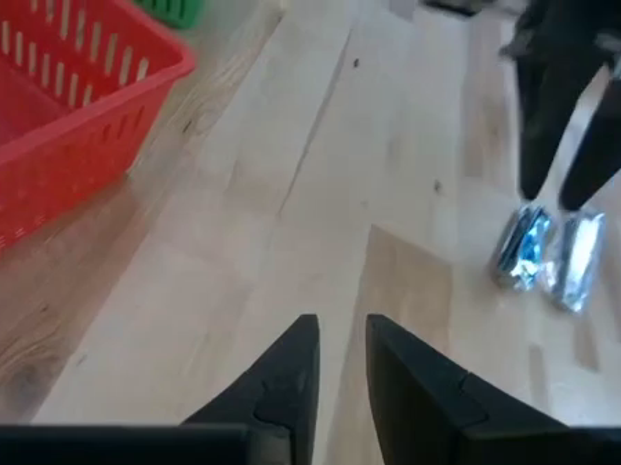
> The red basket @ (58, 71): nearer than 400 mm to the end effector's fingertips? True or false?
true
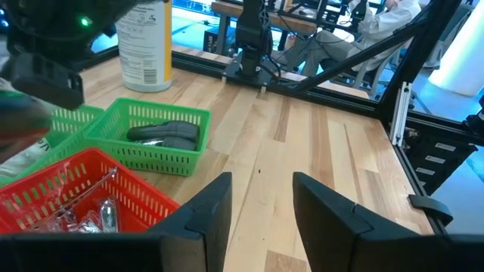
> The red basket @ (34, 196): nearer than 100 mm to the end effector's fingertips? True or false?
false
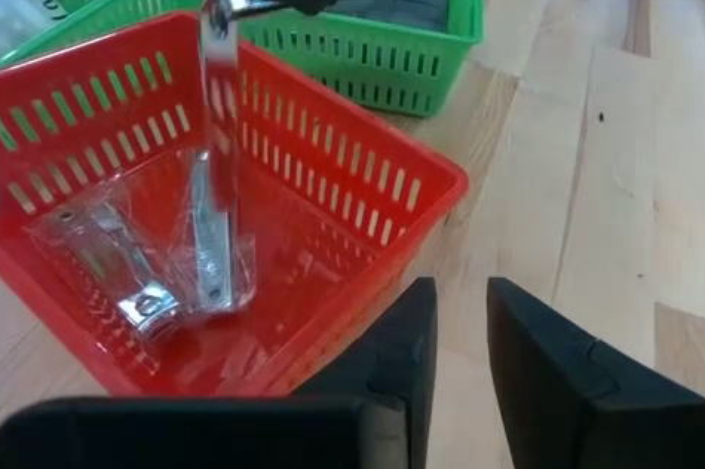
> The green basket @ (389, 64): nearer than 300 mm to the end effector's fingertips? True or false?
true
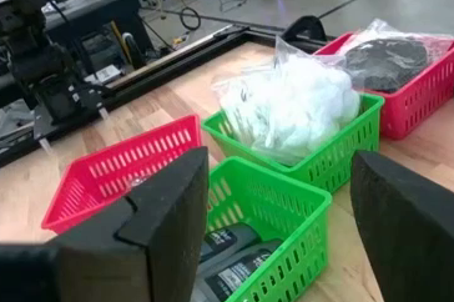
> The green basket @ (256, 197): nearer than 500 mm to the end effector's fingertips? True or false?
true
